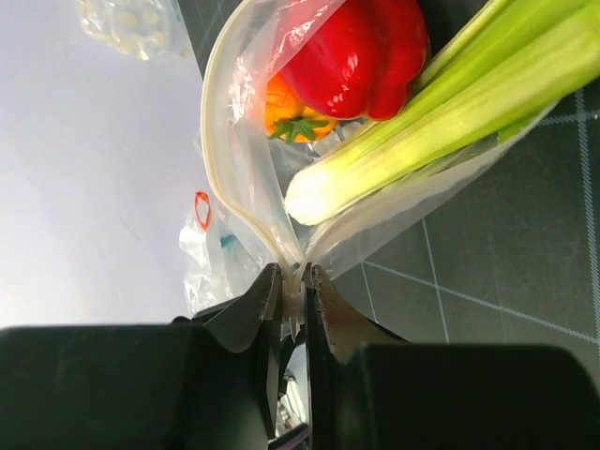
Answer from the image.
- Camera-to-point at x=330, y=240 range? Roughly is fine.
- 15 centimeters
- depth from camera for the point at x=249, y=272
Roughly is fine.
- 62 centimeters
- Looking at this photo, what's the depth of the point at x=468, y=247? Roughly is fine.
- 23 centimeters
